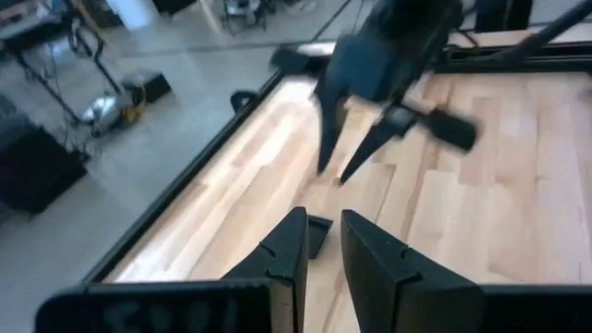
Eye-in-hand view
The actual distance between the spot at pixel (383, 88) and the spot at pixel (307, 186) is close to thirty centimetres.
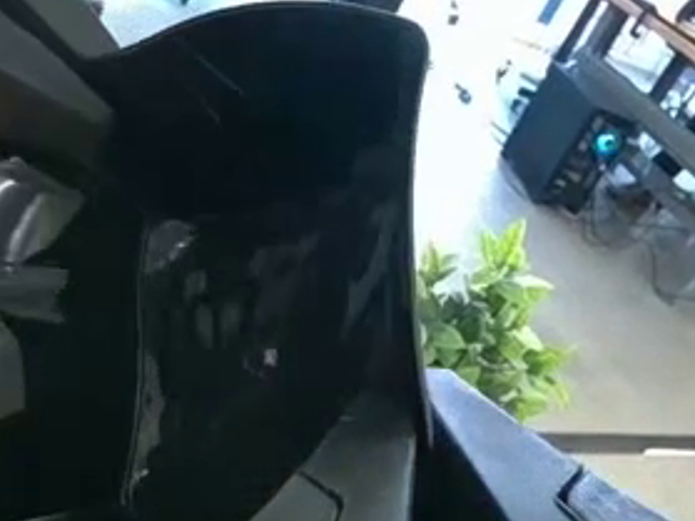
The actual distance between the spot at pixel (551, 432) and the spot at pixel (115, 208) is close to two hundred nineteen centimetres.
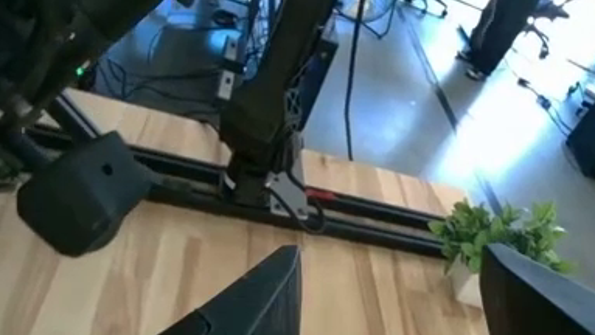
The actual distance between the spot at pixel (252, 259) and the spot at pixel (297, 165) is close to eighteen centimetres.
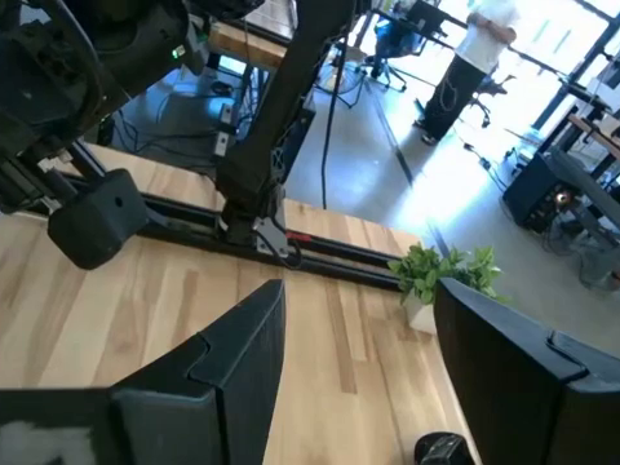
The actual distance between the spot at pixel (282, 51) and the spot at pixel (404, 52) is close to three hundred twelve centimetres.
